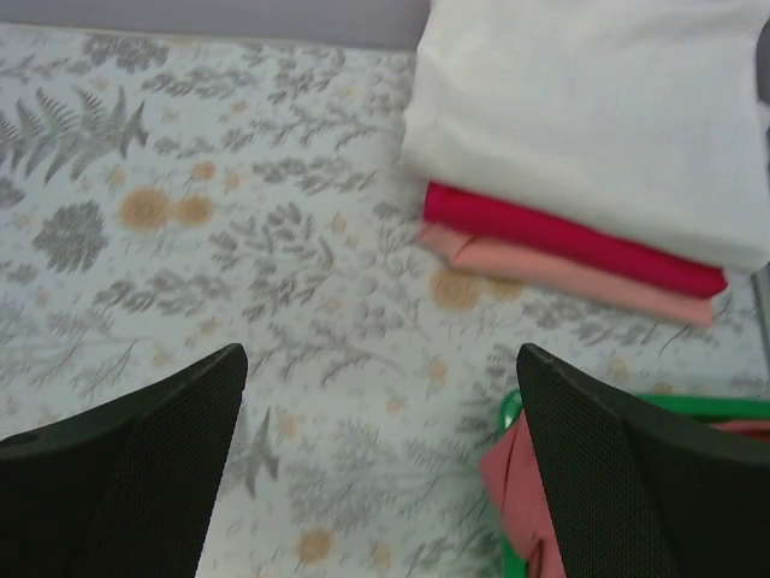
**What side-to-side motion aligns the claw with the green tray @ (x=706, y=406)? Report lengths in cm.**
Should be 20.1 centimeters right.

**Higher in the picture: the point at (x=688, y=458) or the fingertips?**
In the picture, the fingertips appear higher than the point at (x=688, y=458).

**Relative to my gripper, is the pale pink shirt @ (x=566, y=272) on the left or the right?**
It's right for the pale pink shirt @ (x=566, y=272).

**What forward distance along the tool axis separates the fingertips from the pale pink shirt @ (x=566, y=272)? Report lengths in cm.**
16.0 centimeters in the pointing direction.

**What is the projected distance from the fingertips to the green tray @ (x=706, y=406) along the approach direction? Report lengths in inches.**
Roughly 2.1 inches.

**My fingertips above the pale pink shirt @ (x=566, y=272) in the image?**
No.

